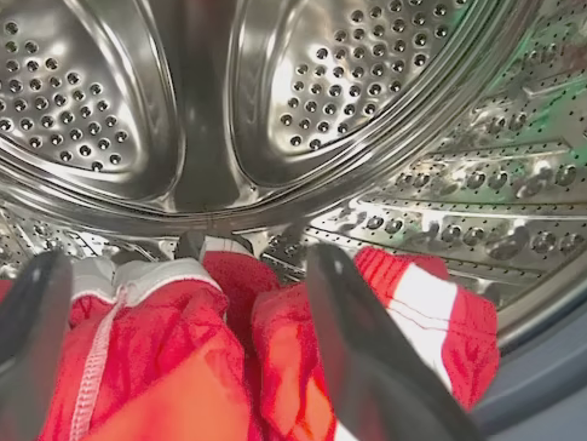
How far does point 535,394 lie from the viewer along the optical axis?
0.183 metres

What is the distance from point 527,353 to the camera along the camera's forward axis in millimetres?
192

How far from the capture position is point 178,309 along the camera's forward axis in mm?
197

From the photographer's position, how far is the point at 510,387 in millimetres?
190

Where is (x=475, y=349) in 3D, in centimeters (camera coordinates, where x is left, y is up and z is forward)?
(-5.0, -3.6, 17.3)

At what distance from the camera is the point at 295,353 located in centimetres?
17.5

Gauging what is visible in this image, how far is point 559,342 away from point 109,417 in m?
0.133

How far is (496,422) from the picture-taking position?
18.8 centimetres

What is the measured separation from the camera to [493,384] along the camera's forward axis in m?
0.195

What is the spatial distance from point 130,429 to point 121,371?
2.1 centimetres

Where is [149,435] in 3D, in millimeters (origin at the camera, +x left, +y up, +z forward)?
(40, -60, 162)

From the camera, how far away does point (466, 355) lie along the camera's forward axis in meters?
0.171
